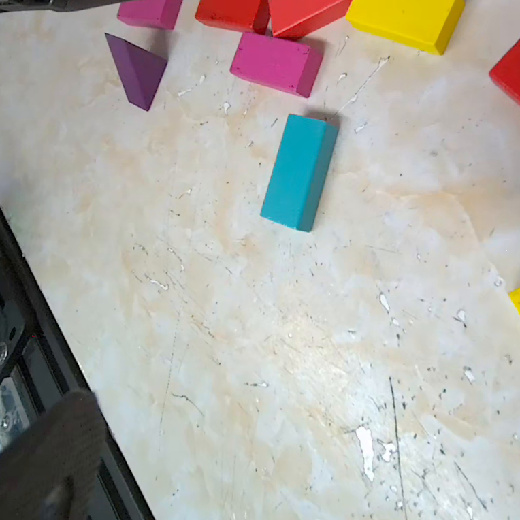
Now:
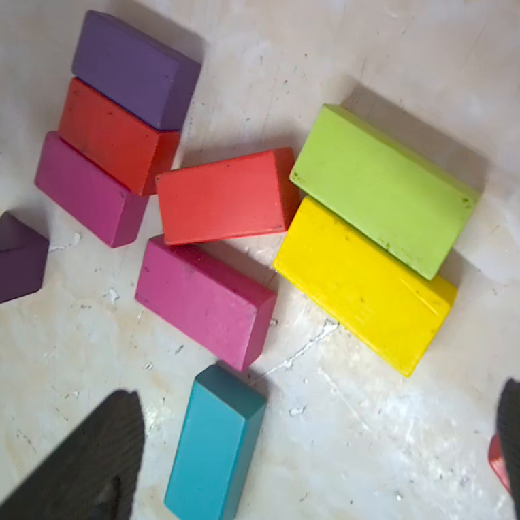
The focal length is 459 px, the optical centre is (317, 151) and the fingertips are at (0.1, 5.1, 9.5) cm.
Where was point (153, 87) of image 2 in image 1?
out of view
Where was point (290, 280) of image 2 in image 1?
[357, 25]
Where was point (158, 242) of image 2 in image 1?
[266, 40]
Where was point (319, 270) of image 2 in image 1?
[376, 7]
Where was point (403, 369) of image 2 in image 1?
[432, 41]
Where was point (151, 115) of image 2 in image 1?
out of view
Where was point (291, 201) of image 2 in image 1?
out of view
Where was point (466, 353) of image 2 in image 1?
[473, 40]
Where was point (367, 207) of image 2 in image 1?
out of view
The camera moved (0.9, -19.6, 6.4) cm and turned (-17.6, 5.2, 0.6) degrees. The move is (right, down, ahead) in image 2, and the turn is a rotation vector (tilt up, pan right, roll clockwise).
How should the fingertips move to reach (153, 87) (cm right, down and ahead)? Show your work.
Same point in image 1: out of view, so can't triangulate
Depth ≈ 19.9 cm
Right of the camera ≈ -7.1 cm
Down from the camera ≈ -2.6 cm
From the fingertips = (right, down, depth) - fingertips = (-7.1, -2.6, 19.9) - (0.1, 5.1, 9.5) = (-7.2, -7.7, 10.4) cm
Would the fingertips close on that exact spot? no
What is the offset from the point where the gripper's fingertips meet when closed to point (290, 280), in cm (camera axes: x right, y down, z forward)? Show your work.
Same point in image 1: (357, 25)
Lens distortion: small
Without the rotation = (357, 25) rotated by (17.6, -5.2, -0.6) degrees = (315, -146)
Shift in y = -146 - 280 = -426 px
Pixels from centre = -146 - 151 = -297 px
Depth = (focal length * move down - pixels from centre * move ahead) / shift = (459 * (-19.6) - (-297) * 6.4) / (-426) = (-8996.4 - (-1900.8)) / (-426) = -7095.6 / (-426) = 16.7 cm
Right of the camera ≈ -1.0 cm
Down from the camera ≈ 4.4 cm
From the fingertips = (right, down, depth) - fingertips = (-1.0, 4.4, 16.7) - (0.1, 5.1, 9.5) = (-1.1, -0.7, 7.2) cm
Would the fingertips close on that exact spot? no
